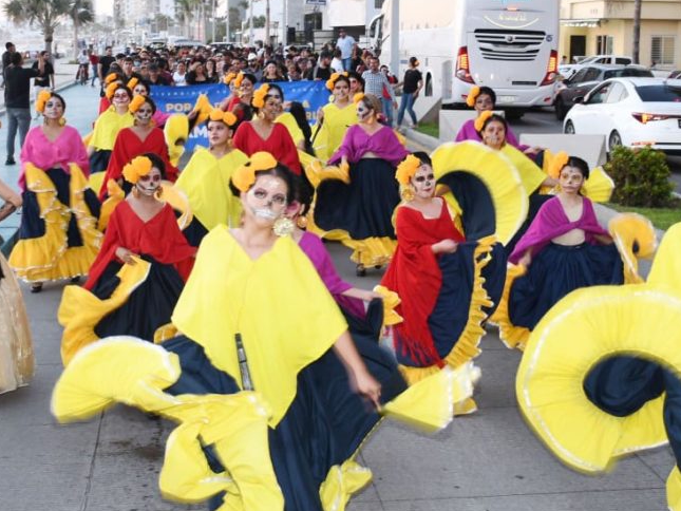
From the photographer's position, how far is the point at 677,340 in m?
4.79

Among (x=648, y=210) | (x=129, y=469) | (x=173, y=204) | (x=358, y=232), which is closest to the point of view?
(x=129, y=469)

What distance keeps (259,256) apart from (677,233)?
1.91 metres

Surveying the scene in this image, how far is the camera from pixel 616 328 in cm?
484

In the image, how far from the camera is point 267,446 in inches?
176

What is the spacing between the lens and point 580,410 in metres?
5.02

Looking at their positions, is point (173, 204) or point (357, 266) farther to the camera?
point (357, 266)

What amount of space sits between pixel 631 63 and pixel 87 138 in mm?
27620

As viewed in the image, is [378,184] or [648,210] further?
[648,210]

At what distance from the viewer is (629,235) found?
789 centimetres

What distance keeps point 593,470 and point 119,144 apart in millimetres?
7076

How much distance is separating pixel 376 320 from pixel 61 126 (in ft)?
22.7

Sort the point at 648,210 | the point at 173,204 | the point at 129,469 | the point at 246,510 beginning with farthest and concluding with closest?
the point at 648,210, the point at 173,204, the point at 129,469, the point at 246,510

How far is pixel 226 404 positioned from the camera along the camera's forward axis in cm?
447

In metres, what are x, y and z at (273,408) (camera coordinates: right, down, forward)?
(-0.25, 0.58, 4.55)

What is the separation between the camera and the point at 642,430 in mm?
5284

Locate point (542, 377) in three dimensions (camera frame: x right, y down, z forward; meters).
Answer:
(0.82, 0.50, 4.92)

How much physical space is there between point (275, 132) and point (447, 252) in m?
4.42

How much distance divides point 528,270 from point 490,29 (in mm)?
22072

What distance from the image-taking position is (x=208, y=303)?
4.52m

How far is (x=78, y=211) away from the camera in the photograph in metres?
11.3

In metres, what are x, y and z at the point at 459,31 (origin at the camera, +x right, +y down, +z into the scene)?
(2.94, -5.53, 29.80)

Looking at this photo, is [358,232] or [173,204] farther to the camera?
[358,232]
